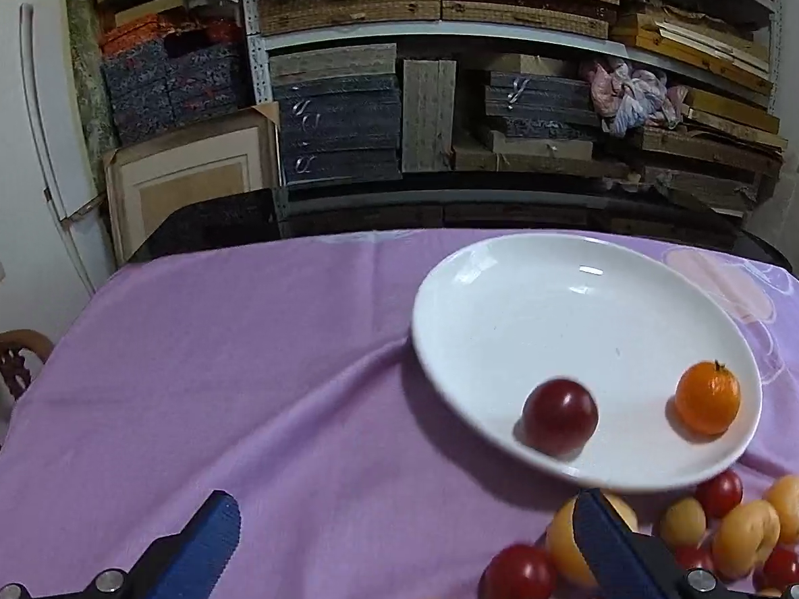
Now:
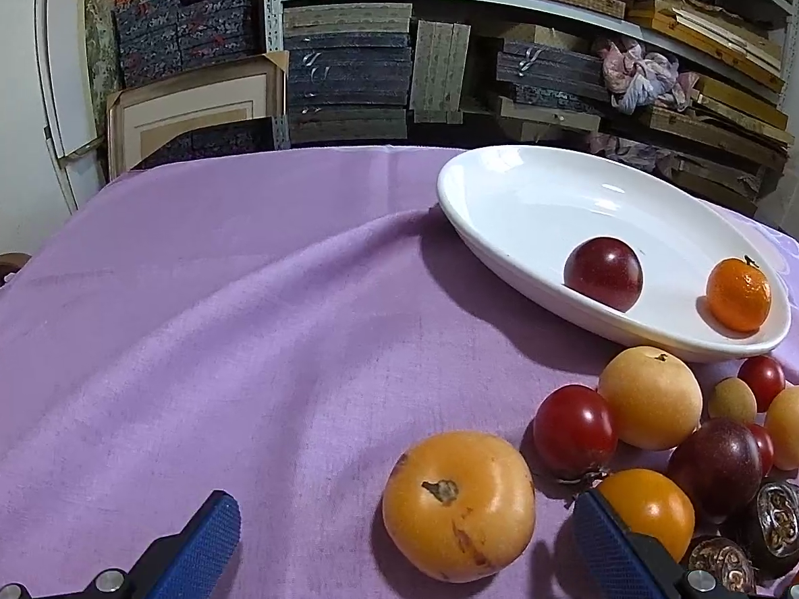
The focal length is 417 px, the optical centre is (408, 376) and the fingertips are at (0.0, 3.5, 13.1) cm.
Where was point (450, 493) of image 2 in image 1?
out of view
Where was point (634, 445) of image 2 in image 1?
[573, 584]
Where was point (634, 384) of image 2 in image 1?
[571, 541]
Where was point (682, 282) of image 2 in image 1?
[652, 383]
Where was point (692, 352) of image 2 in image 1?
[643, 490]
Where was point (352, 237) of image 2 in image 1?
[336, 387]
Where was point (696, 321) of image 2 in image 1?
[658, 436]
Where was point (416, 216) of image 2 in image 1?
[394, 349]
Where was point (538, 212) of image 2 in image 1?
[510, 330]
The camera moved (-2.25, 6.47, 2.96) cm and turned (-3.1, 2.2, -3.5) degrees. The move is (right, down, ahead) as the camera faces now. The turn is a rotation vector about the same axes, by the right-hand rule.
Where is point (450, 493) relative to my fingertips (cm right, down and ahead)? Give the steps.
Match in image 1: out of view, so can't triangulate
Depth by eye ~ 10.7 cm
Right of the camera = (x - centre x) * depth / focal length = (450 - 408) * 10.7 / 417 = 1.1 cm
Down from the camera = (y - centre y) * depth / focal length = (493 - 376) * 10.7 / 417 = 3.0 cm
From the fingertips = (right, down, depth) - fingertips = (1.1, 3.0, 10.7) - (0.0, 3.5, 13.1) = (1.1, -0.5, -2.4) cm
Would closing now pinch that exact spot? maybe
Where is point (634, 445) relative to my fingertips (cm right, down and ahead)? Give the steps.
Match in image 1: (573, 584)
Lens distortion: too large to triangulate
Depth by eye ~ 14.4 cm
Right of the camera ~ 8.8 cm
Down from the camera ~ 2.7 cm
From the fingertips = (right, down, depth) - fingertips = (8.8, 2.7, 14.4) - (0.0, 3.5, 13.1) = (8.8, -0.8, 1.3) cm
Would closing now pinch that exact spot? no
